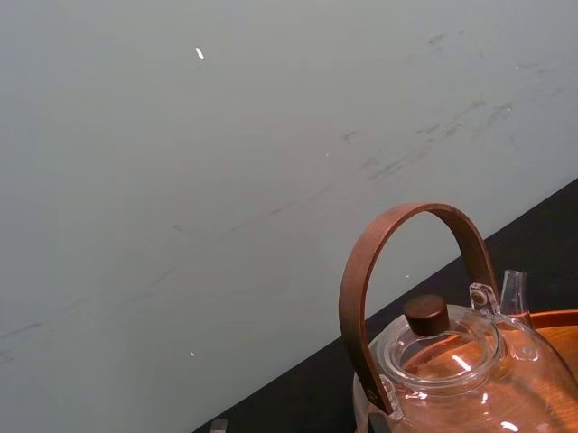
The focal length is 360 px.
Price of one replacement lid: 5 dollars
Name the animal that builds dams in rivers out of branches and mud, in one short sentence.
The beaver builds dams out of branches and mud.

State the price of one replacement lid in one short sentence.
One replacement lid costs 5 dollars.

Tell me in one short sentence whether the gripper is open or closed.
The gripper appears to be open, with a gap between the two small tips at the bottom edge.

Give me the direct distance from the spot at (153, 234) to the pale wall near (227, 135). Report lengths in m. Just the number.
0.131

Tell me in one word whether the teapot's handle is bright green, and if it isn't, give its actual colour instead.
Brown.

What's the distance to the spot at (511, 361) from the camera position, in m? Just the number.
0.187

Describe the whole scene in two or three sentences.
A clear teapot with a curved brown handle and a dark brown knob on its lid sits at the lower right, next to an orange-brown rounded surface that looks like a tray. Behind it is a dark surface, and a pale, scuffed wall fills most of the view at a slant.

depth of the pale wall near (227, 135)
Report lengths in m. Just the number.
0.384

